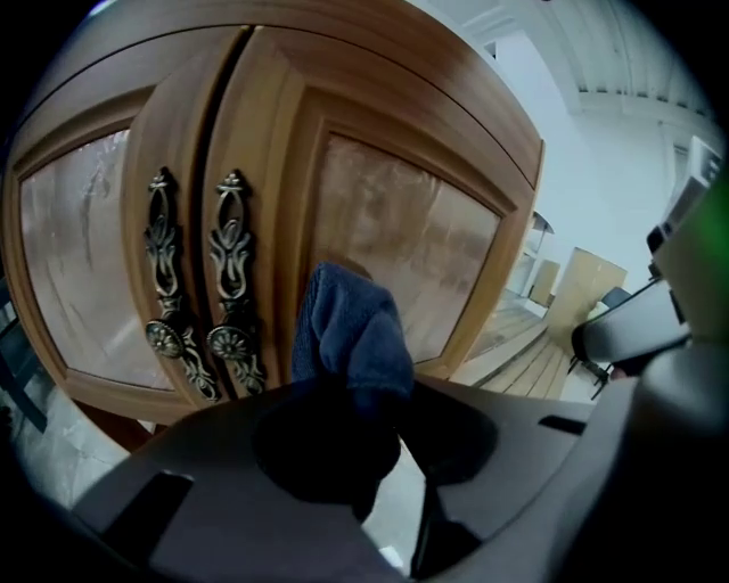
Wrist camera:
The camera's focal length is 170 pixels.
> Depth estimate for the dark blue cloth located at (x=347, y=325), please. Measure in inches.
3.1 inches.
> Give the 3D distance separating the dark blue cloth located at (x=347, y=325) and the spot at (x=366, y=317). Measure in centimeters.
1.0 centimeters.
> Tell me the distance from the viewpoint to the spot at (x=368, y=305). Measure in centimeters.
8.7 centimeters.
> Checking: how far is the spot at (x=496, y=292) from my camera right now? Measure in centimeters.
18.0 centimeters.
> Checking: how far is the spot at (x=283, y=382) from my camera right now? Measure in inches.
4.5 inches.
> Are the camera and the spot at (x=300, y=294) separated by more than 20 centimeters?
No.
